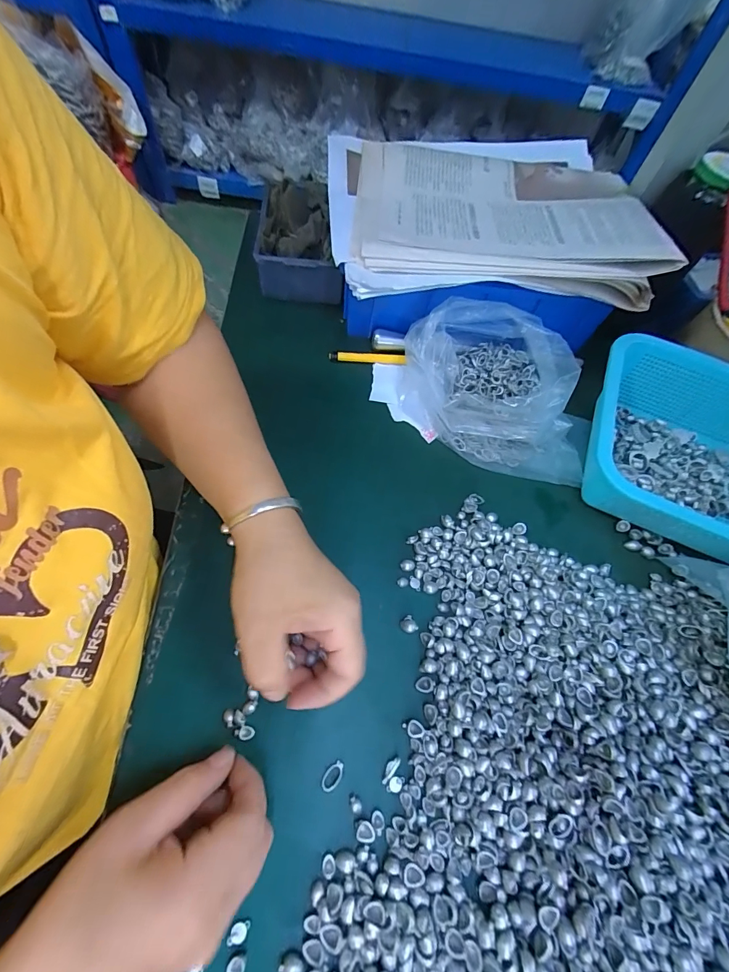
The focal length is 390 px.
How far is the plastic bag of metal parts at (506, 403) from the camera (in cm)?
37.1
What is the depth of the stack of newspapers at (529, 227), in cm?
38.7
